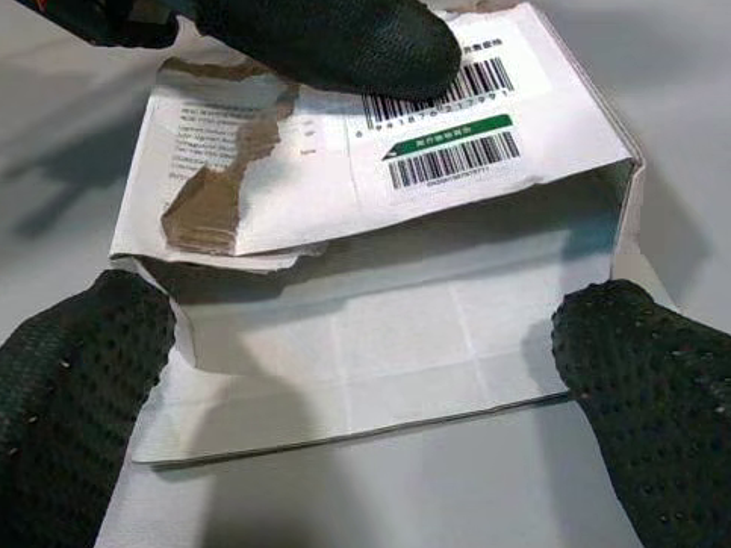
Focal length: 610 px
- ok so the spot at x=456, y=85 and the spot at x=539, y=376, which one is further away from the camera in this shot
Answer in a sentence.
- The more distant is the spot at x=456, y=85.
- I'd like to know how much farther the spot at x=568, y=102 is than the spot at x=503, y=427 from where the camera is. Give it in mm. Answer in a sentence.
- The gap is 25 mm.
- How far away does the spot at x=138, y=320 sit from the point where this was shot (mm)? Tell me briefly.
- Around 85 mm.
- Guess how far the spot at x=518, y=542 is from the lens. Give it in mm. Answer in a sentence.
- It's 101 mm away.
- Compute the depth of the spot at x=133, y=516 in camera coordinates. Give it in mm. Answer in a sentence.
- The camera is 111 mm from the spot at x=133, y=516.
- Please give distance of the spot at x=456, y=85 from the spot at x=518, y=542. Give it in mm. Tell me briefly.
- About 92 mm apart.
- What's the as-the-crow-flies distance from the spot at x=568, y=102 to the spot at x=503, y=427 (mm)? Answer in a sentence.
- I get 67 mm.
